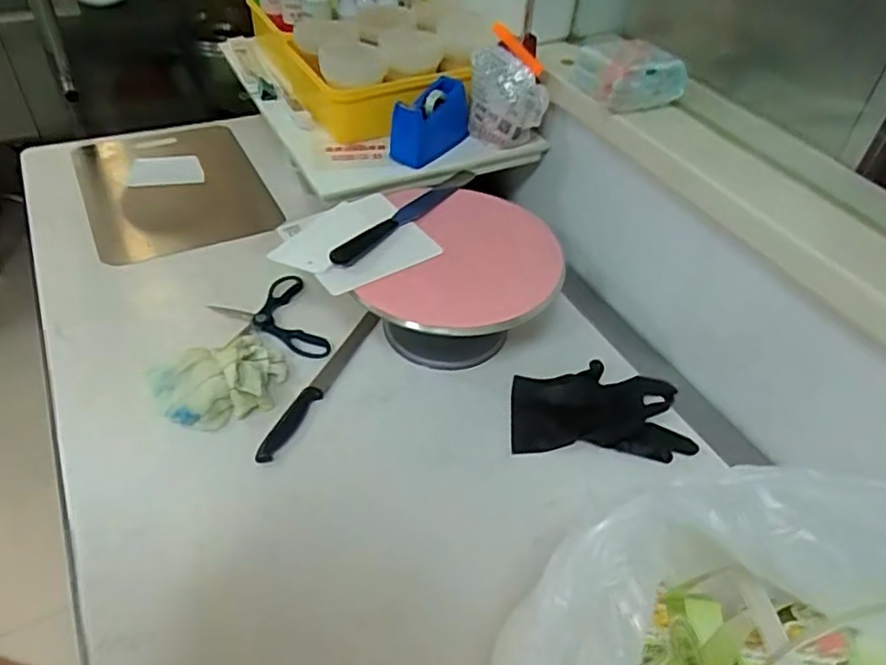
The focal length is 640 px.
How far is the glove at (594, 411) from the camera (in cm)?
84.2
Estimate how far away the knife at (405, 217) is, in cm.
90.0
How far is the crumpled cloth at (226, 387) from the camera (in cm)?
82.0
